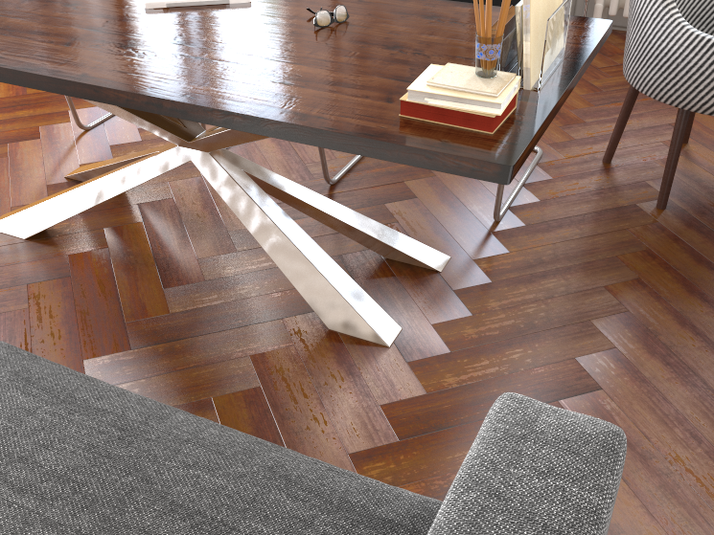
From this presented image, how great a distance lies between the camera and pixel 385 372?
2.30 m

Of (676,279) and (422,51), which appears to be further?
(676,279)

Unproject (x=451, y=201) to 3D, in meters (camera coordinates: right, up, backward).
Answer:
(0.34, 0.24, -3.09)

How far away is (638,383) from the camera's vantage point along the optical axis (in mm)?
2279

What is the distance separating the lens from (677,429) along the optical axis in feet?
7.02

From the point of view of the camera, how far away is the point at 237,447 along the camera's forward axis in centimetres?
155

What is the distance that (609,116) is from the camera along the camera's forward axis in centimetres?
372

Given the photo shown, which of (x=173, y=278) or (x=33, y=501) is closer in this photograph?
(x=33, y=501)

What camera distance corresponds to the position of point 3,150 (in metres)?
3.44

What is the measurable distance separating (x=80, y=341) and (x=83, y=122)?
1574 millimetres

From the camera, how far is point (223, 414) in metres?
2.16

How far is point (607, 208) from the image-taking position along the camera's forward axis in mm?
3057

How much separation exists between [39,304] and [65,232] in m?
0.43

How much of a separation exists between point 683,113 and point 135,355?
1954 millimetres

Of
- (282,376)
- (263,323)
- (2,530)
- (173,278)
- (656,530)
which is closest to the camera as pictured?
(2,530)

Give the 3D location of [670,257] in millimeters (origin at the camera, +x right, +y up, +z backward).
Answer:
(1008, 31, -2788)

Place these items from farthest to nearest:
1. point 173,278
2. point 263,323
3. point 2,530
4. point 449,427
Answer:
point 173,278 > point 263,323 > point 449,427 > point 2,530

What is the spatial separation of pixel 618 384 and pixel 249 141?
1215mm

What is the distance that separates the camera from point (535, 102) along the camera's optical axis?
1938 millimetres

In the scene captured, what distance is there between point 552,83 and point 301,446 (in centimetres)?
106

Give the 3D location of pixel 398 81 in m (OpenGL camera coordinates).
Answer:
(0.10, 0.45, -2.05)

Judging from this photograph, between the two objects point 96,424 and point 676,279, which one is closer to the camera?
point 96,424

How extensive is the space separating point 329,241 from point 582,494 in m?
1.82
